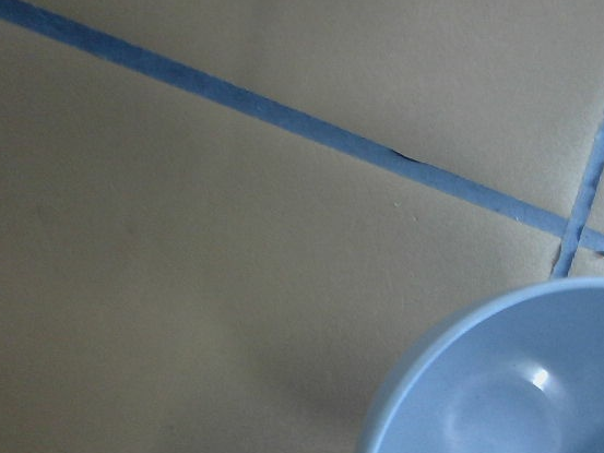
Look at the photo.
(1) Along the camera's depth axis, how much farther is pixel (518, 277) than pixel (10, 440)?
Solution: 1.7 inches.
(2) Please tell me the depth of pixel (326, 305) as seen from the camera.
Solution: 8.8 inches.
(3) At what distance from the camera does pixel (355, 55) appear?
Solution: 8.8 inches.
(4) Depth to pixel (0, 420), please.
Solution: 7.8 inches.
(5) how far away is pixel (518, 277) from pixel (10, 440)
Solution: 9.1 inches.
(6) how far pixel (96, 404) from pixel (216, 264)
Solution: 2.9 inches.
